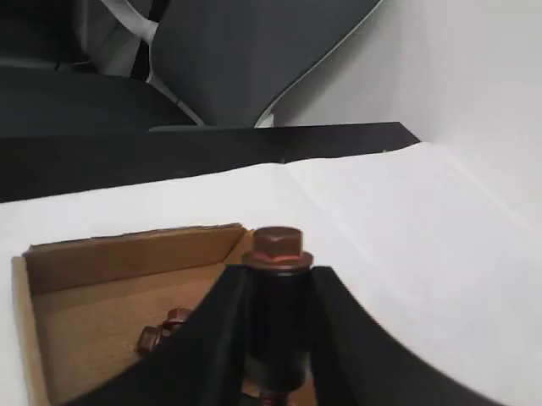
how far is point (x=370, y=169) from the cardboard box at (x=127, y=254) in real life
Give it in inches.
About 17.2 inches.
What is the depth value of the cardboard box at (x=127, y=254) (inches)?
12.3 inches.
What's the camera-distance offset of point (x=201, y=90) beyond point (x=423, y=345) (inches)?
That's about 22.4 inches.
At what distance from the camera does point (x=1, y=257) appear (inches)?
About 11.7 inches.
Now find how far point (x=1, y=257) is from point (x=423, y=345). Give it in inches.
I'd say 14.4 inches.
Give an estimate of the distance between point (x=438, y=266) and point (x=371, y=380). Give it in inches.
~19.7 inches
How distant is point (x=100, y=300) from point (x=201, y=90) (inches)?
I'd say 29.1 inches.
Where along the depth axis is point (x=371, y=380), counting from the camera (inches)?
That's 2.6 inches.
